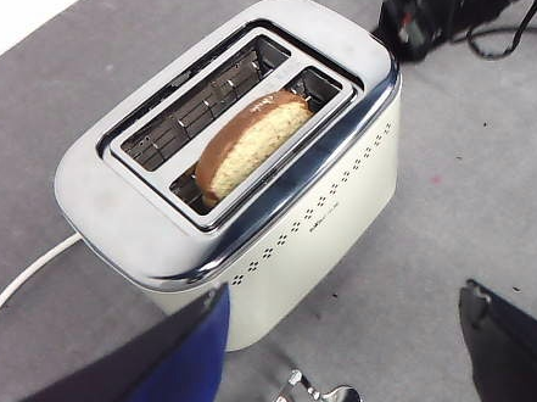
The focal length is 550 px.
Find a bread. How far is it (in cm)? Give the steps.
Pixel: (273, 117)
Endpoints: (199, 185), (296, 95)
Size in the image = √((296 − 199)² + (185 − 95)²) = 132 px
True size ≈ 9.4 cm
Distance from the camera = focal length × true size ÷ size in the image = 550 × 9.4 ÷ 132 = 39.2 cm
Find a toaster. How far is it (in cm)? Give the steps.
Pixel: (284, 227)
Endpoints: (129, 279), (372, 36)
Size in the image = √((372 − 129)² + (279 − 36)²) = 344 px
True size ≈ 25.2 cm
Distance from the camera = focal length × true size ÷ size in the image = 550 × 25.2 ÷ 344 = 40.3 cm
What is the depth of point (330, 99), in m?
0.435
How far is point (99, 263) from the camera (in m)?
0.550
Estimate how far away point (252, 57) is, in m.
0.456
